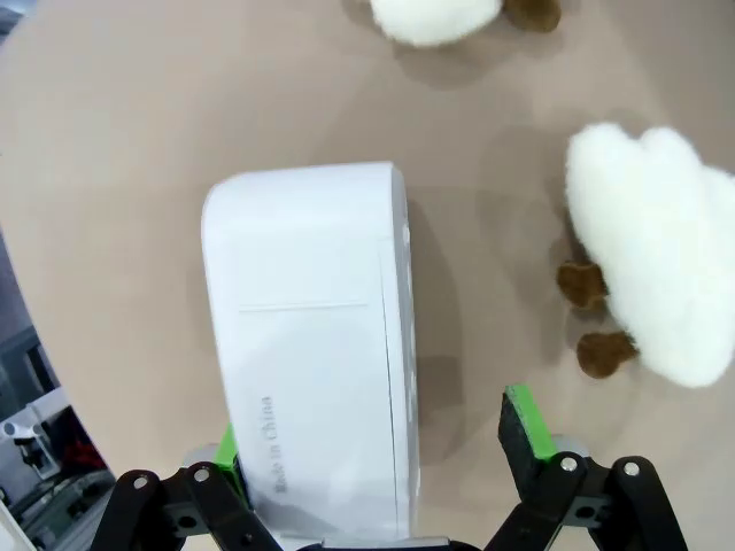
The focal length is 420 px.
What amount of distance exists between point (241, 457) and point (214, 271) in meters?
0.052

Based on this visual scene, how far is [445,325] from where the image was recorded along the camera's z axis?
0.161m

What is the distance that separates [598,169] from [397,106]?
0.254 feet

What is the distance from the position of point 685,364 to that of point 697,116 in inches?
4.17

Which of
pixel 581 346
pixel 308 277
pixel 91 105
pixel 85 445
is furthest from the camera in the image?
pixel 85 445

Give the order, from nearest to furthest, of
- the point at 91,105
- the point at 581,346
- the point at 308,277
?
1. the point at 308,277
2. the point at 581,346
3. the point at 91,105

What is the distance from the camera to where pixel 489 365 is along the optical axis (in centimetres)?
16.1

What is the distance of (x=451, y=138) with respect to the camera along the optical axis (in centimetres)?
14.9

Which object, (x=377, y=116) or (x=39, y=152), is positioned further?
(x=39, y=152)

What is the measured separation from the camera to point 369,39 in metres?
0.146

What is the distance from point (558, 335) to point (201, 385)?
161 mm

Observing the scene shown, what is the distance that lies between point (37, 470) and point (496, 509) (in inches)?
80.03

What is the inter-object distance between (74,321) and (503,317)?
0.721 feet

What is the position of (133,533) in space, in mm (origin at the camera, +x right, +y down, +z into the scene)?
(-50, 55, 68)

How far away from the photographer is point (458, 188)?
152 millimetres

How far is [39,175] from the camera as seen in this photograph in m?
0.180

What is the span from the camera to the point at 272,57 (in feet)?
0.501

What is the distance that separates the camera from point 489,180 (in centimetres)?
14.9

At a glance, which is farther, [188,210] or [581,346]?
[188,210]

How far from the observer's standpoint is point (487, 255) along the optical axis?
154 millimetres

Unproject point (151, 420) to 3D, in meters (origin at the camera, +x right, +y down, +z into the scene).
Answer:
(-0.115, 0.074, 0.194)

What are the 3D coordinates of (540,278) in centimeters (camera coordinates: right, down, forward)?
(6.8, -0.1, 15.2)

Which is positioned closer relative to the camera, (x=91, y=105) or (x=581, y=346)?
(x=581, y=346)
